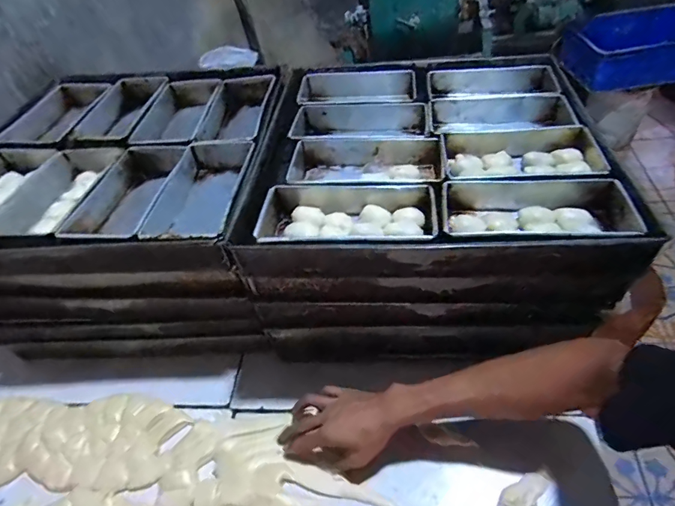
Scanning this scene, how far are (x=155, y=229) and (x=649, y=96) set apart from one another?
250.8 centimetres

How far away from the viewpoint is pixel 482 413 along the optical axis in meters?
0.469

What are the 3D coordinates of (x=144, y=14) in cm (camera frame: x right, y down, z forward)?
(-78.7, -98.0, 177.5)

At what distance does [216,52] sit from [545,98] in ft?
6.739

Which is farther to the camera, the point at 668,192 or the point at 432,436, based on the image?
the point at 668,192

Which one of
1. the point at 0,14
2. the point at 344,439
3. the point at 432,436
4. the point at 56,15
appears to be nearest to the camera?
the point at 344,439

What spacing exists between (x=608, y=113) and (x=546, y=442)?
2.159 meters

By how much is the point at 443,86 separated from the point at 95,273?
64.1 centimetres

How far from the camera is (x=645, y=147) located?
2.178m

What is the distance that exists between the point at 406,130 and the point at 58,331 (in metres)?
0.626

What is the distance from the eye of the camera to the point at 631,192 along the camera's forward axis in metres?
0.454

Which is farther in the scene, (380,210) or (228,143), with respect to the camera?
(228,143)

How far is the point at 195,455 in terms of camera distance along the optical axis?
0.593 m

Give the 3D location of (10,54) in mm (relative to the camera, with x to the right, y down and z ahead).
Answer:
(-945, -578, 1276)

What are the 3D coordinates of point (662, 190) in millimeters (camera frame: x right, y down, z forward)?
(1657, -318, 2073)

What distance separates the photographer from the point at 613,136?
2292mm

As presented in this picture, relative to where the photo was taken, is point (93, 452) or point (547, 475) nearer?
point (547, 475)

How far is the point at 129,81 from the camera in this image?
2.751 ft

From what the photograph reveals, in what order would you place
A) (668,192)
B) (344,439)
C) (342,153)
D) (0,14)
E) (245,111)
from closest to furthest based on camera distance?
(344,439), (342,153), (245,111), (0,14), (668,192)

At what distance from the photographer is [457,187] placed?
522mm

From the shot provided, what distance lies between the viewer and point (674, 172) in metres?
2.038

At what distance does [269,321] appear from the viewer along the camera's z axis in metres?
0.585

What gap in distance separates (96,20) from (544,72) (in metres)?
1.585
